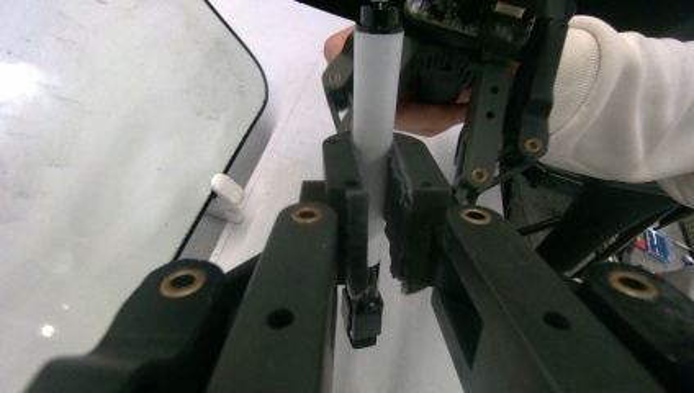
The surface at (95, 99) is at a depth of 0.169 metres.
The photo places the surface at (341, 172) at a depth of 0.093 metres.
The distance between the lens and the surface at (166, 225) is 0.182 metres.
